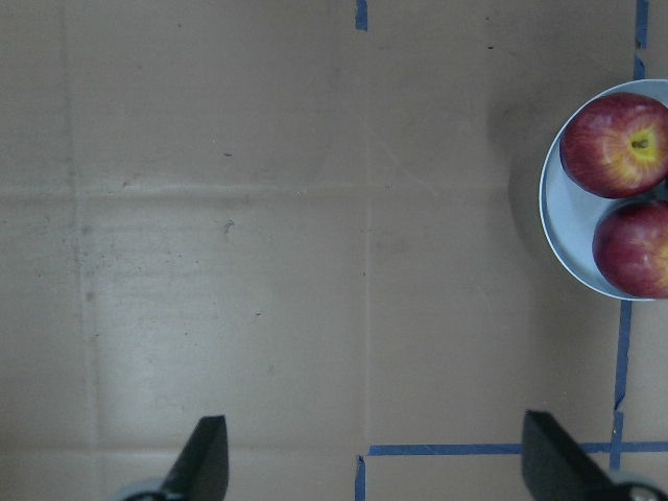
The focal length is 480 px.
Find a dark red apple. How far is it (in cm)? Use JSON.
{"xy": [613, 145], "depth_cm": 34.9}
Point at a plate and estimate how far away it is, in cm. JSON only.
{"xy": [571, 211], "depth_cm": 41.3}
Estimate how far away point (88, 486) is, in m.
0.446
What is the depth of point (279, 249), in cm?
42.5
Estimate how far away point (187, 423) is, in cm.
44.2
